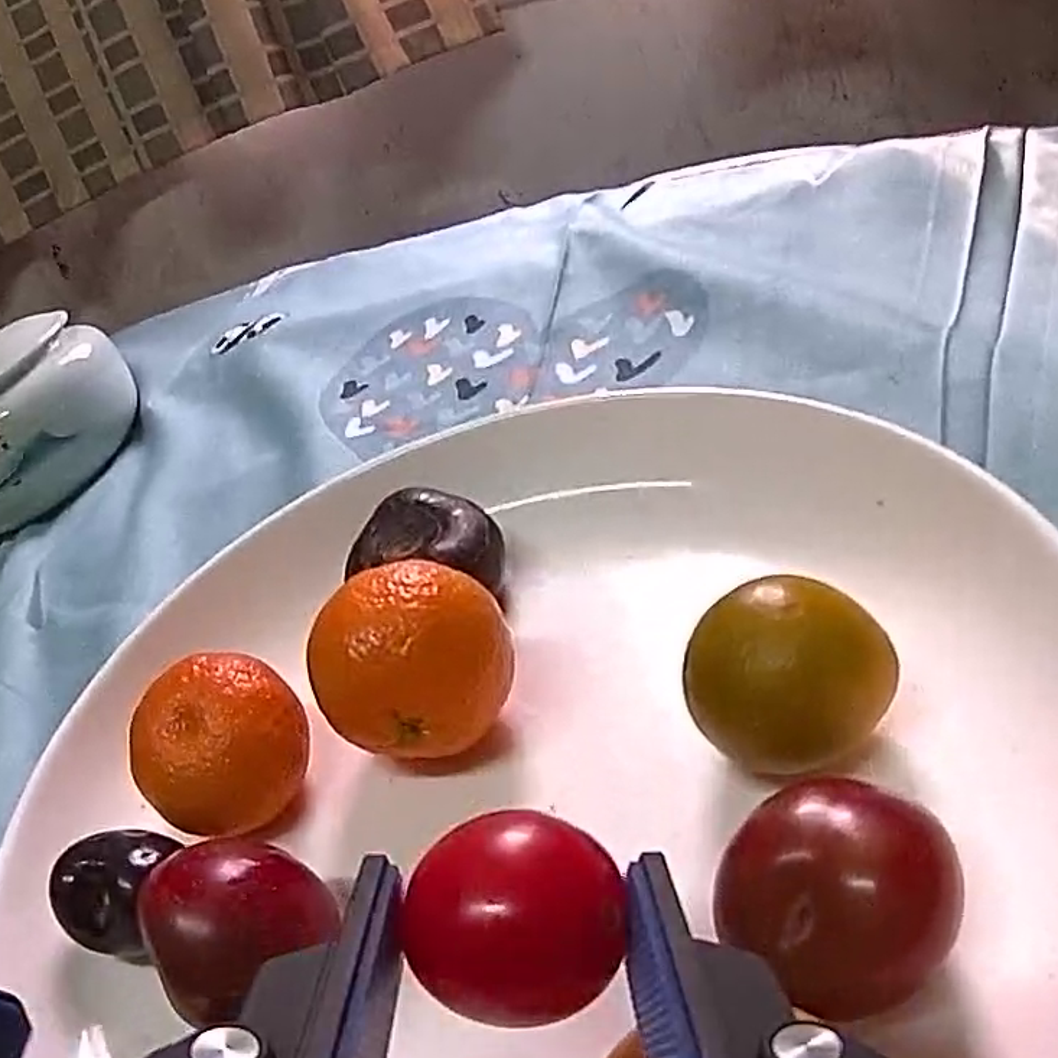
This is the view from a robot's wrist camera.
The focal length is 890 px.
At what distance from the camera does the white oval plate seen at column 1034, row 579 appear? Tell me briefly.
Roughly 161 mm from the viewpoint.

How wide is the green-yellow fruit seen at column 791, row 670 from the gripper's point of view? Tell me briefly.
Roughly 40 mm.

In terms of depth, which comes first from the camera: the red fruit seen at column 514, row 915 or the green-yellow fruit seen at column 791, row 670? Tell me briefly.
The red fruit is closer.

